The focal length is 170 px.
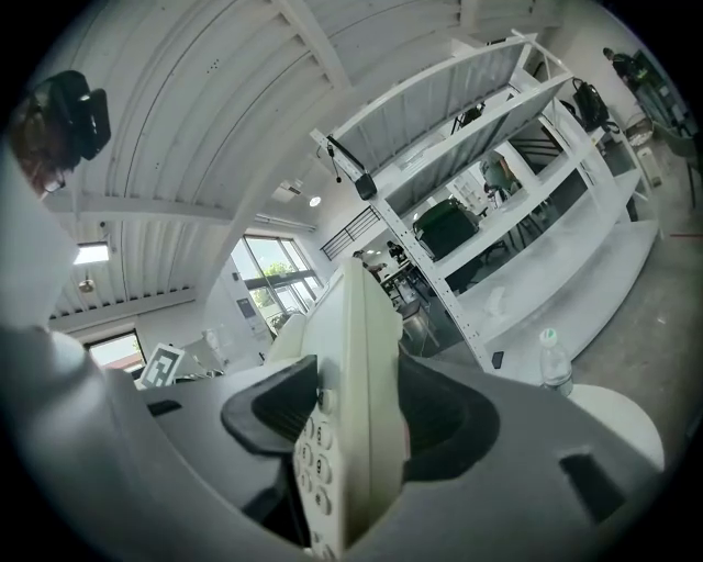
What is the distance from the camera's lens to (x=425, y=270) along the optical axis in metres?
0.661

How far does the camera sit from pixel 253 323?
316.2 cm

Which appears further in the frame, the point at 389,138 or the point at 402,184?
the point at 389,138

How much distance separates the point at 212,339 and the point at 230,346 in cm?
32.3

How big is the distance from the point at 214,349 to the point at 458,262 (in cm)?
318.1

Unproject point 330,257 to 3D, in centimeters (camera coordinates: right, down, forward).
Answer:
(-111.6, -79.4, 792.6)

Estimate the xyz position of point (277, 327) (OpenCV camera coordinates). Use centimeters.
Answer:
(-179.8, 128.7, 361.0)

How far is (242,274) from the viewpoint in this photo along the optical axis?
12.864 ft

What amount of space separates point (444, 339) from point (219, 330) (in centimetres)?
335.0

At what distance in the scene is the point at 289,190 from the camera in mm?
5074

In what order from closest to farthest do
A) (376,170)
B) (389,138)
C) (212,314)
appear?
(389,138), (376,170), (212,314)

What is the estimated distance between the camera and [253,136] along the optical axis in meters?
1.189

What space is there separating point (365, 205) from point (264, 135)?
601.7cm

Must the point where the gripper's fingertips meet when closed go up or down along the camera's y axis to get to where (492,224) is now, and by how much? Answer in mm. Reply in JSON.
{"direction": "up", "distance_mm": 277}

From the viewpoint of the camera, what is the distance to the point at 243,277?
3916 mm

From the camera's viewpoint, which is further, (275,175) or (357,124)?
(275,175)

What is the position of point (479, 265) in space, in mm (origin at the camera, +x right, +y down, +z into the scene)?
(1188, -80, 1326)

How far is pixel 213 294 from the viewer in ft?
9.149

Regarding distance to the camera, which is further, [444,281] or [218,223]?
[218,223]

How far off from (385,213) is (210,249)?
100.37 inches

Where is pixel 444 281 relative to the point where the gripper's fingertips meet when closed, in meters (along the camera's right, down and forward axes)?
(0.387, -0.020, 0.527)

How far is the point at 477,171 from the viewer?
3483 mm

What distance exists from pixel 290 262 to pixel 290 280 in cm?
92.0

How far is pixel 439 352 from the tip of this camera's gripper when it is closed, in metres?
1.513

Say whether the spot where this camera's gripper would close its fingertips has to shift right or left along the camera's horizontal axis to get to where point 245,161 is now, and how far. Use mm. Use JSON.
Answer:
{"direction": "left", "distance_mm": 1144}

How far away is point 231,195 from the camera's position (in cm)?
161.8

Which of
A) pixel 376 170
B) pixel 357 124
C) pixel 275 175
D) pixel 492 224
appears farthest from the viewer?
pixel 275 175
